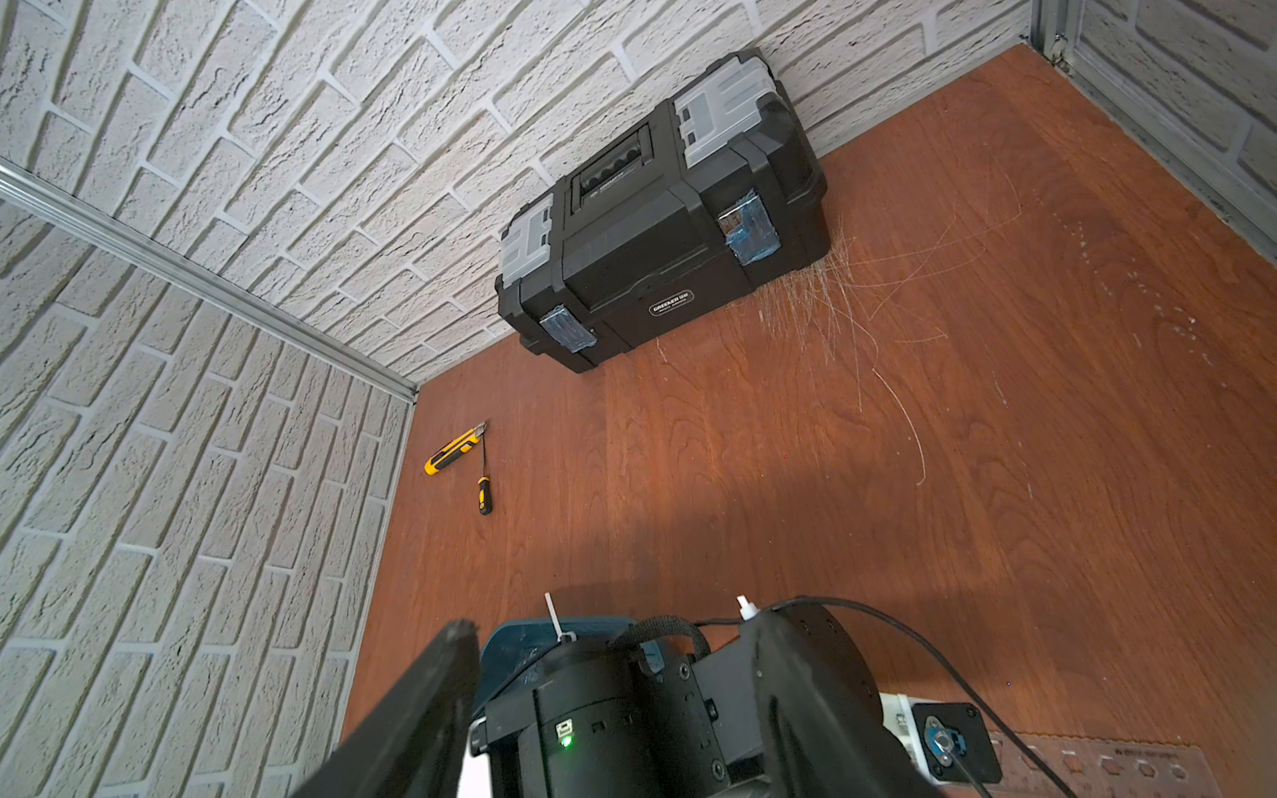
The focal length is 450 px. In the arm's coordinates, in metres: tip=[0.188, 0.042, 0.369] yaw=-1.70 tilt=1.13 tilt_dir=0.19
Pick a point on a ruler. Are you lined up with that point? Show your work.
Ruler: pixel (1106, 769)
Going straight down, the gripper lands at: (882, 686)
Offset right in the image ≈ 0.113 m
Offset up in the image ≈ -0.042 m
Image right, in the arm's axes = (cos(yaw), sin(yaw)) = (cos(-1.70), sin(-1.70)) = (-0.129, -0.992)
Image up, in the arm's axes = (-sin(yaw), cos(yaw)) = (0.992, -0.129)
Move = offset right · image right + offset up · image up = 0.113 · (-0.129, -0.992) + (-0.042) · (0.992, -0.129) = (-0.056, -0.107) m
Goal = tip + move = (0.188, 0.042) + (-0.056, -0.107) = (0.132, -0.065) m
Distance to move = √((-0.056)² + (-0.107)²) = 0.121 m
Lined up (within 0.02 m)? 0.121 ≥ 0.02, so no
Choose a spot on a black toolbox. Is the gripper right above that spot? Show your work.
Black toolbox: pixel (685, 217)
Going straight down, the gripper lands at: (882, 686)
Offset right in the image ≈ -0.058 m
Offset up in the image ≈ 0.390 m
Image right, in the arm's axes = (cos(yaw), sin(yaw)) = (cos(-1.70), sin(-1.70)) = (-0.129, -0.992)
Image up, in the arm's axes = (-sin(yaw), cos(yaw)) = (0.992, -0.129)
Move = offset right · image right + offset up · image up = -0.058 · (-0.129, -0.992) + 0.390 · (0.992, -0.129) = (0.394, 0.007) m
Goal = tip + move = (0.188, 0.042) + (0.394, 0.007) = (0.582, 0.049) m
Distance to move = √(0.394² + 0.007²) = 0.394 m
Lined up (within 0.02 m)? 0.394 ≥ 0.02, so no
